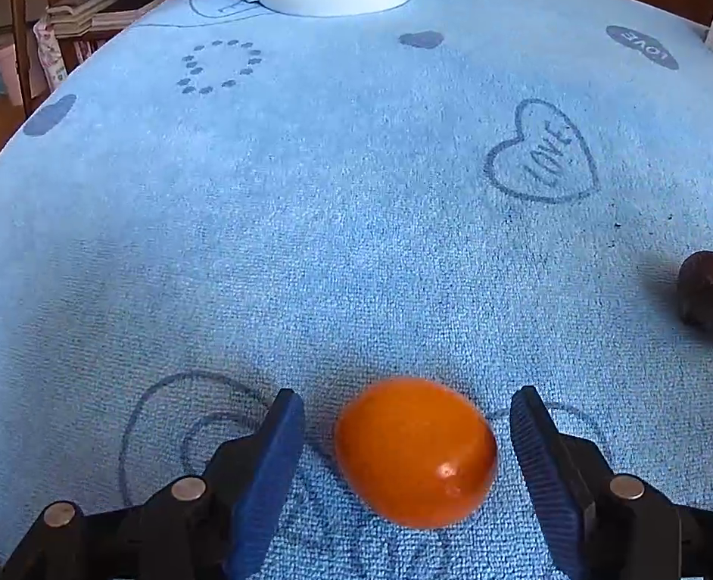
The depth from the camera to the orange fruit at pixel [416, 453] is 9.8 centimeters.
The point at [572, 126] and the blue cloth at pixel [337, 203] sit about 13.9 centimeters from each other.
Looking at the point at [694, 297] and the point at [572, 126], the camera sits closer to the point at [694, 297].
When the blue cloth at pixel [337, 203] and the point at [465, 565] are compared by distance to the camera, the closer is the point at [465, 565].
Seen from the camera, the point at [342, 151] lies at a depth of 19.9 centimeters.
